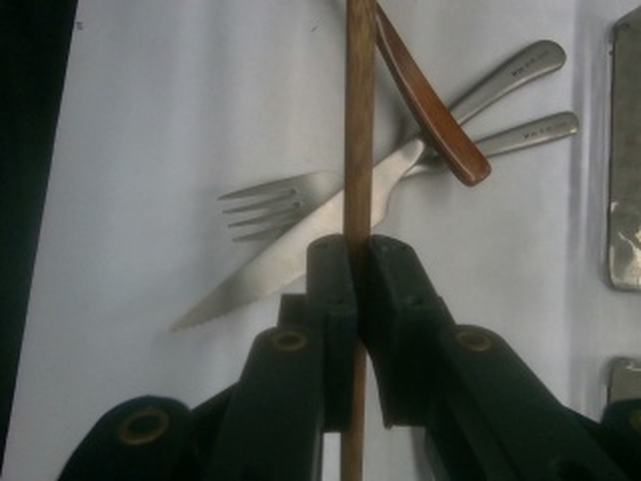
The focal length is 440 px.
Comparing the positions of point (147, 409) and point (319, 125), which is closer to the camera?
point (147, 409)

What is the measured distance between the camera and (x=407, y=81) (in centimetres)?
18.6

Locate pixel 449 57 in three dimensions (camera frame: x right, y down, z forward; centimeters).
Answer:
(6.3, -9.0, 21.3)

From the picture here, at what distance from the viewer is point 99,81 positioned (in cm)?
17.1

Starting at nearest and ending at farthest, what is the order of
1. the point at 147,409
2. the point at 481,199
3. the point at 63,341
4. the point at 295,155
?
the point at 147,409 → the point at 63,341 → the point at 295,155 → the point at 481,199

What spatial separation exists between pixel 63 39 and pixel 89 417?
147mm

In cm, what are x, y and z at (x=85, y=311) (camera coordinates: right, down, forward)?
(-8.9, 2.7, 16.4)

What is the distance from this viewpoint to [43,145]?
175mm

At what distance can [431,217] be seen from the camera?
0.204 meters

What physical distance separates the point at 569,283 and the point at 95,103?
23.5cm

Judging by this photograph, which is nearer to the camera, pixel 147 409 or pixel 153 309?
pixel 147 409

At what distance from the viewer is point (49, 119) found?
171 mm

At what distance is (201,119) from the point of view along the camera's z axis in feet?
0.590

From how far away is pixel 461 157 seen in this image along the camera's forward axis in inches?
7.28

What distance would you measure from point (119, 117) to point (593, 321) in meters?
0.245

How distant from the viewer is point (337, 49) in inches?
7.79

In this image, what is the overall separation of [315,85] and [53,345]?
149 millimetres

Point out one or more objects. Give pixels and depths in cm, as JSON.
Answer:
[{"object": "reddish-brown wooden spoon", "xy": [425, 99], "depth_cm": 18.6}]
